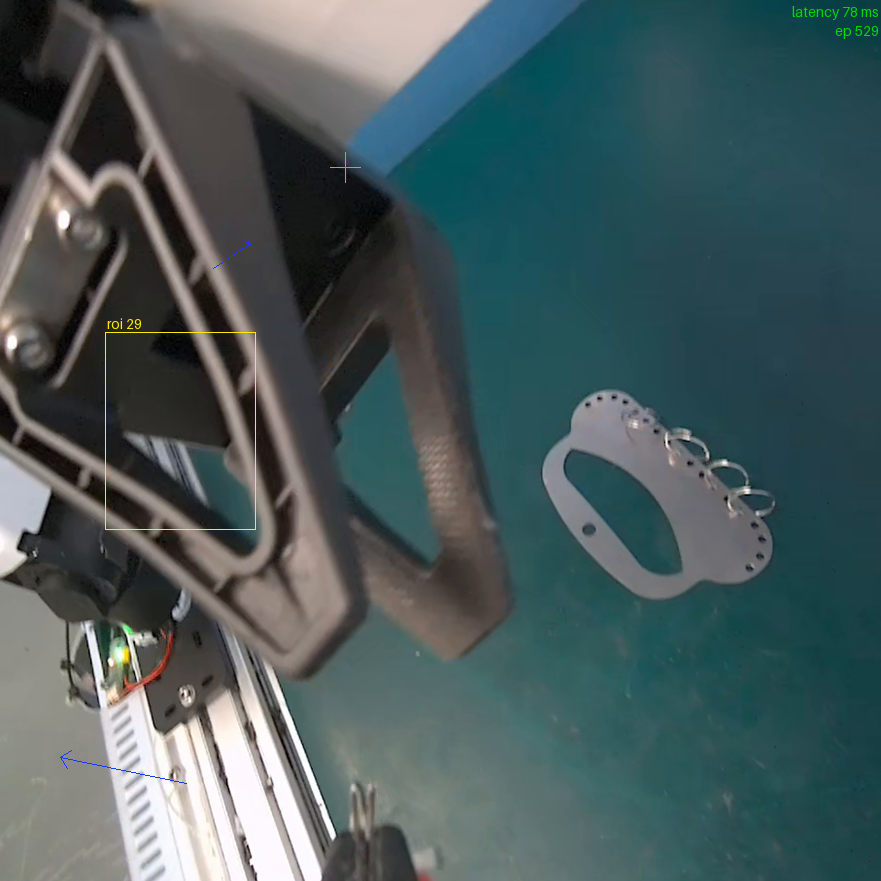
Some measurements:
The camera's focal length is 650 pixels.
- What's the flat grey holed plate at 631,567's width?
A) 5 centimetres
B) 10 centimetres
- B
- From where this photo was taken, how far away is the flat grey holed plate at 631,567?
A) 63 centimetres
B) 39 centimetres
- B
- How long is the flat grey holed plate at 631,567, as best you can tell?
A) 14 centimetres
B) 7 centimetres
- A
